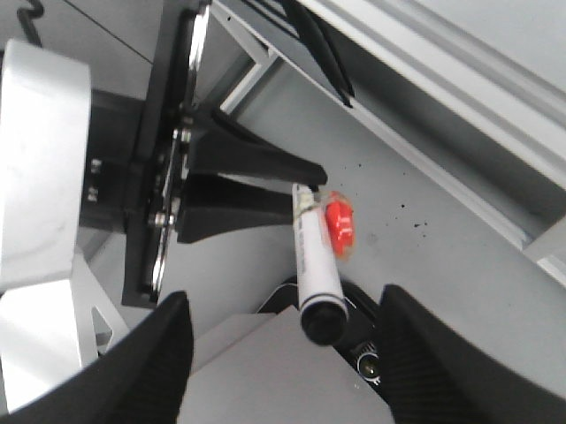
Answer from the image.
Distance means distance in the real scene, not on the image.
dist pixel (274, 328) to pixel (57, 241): 27.5 inches
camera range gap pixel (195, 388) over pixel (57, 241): 18.0 inches
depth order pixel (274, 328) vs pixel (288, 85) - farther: pixel (288, 85)
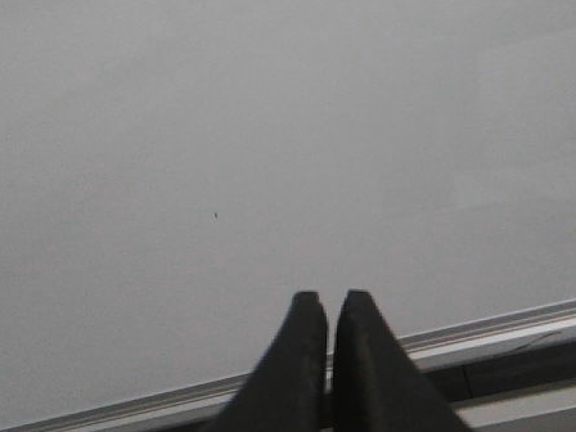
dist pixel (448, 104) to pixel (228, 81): 3.6 inches
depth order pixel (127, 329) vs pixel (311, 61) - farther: pixel (127, 329)
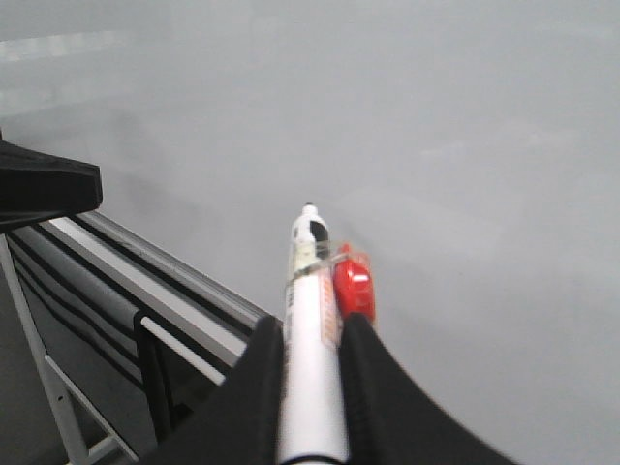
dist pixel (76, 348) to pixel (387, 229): 25.0 inches
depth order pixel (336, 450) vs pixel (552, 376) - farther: pixel (552, 376)
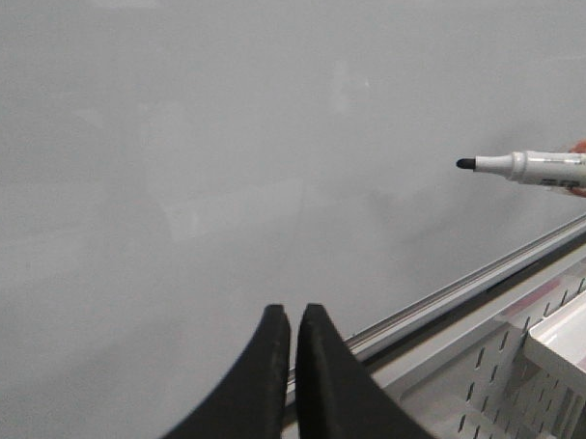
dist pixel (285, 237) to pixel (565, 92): 9.8 inches
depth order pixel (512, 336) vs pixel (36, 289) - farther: pixel (512, 336)
